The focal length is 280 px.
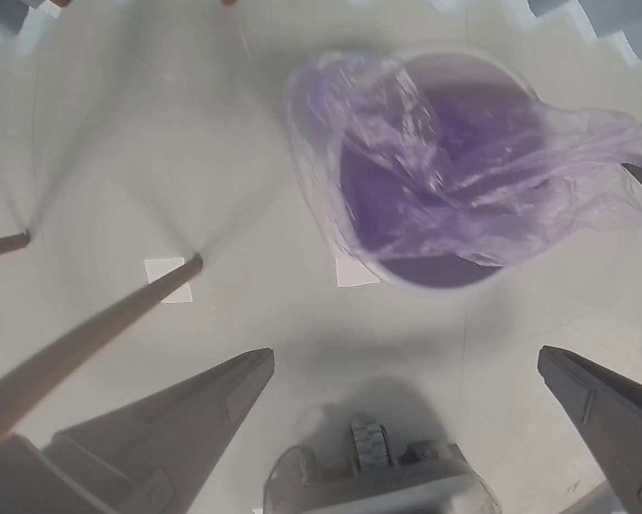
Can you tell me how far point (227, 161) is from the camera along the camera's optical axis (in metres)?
0.419

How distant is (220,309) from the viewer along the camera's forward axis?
48.8 cm

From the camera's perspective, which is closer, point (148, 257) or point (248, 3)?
point (248, 3)

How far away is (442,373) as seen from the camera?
0.559m

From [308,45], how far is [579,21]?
611mm

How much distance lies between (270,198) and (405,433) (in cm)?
58.6

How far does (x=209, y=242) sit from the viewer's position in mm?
456

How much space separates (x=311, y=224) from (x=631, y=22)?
76.3cm

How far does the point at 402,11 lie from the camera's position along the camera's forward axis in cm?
34.4

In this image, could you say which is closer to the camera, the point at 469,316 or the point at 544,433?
the point at 469,316

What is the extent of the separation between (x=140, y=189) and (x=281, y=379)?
0.400 m

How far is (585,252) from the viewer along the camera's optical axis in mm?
492

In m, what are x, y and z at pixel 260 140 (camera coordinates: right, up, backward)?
(-0.096, 0.168, -0.410)

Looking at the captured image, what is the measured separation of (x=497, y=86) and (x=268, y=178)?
0.334m

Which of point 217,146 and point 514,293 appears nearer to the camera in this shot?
point 217,146

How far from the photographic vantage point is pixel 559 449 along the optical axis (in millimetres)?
745

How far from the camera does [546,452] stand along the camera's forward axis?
725 mm

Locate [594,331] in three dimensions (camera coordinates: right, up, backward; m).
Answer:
(0.773, -0.257, -0.585)

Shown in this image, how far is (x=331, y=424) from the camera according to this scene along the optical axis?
57.2cm

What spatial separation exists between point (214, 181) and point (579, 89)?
29.15 inches

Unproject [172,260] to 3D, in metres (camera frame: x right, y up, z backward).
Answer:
(-0.244, -0.010, -0.464)
